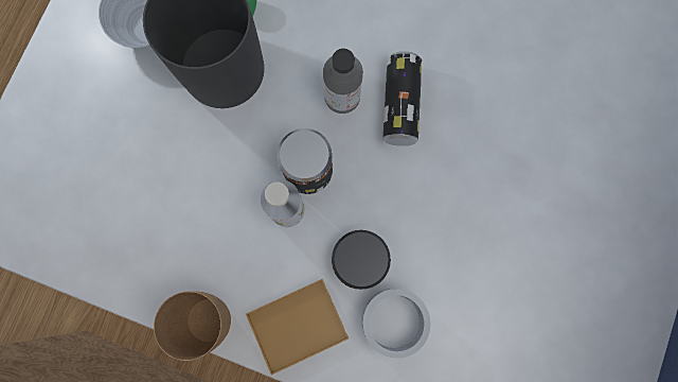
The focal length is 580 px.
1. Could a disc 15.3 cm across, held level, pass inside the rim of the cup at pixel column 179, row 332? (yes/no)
no
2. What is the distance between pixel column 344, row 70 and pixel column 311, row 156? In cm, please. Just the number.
12.1
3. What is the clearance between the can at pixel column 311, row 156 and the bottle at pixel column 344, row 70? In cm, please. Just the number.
6.4
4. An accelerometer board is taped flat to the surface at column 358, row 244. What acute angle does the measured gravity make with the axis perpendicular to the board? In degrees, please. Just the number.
0
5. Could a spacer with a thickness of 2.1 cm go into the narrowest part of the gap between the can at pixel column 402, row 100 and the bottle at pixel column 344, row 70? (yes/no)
yes
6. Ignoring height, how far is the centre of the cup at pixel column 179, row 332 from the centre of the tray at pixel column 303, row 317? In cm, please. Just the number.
12.9
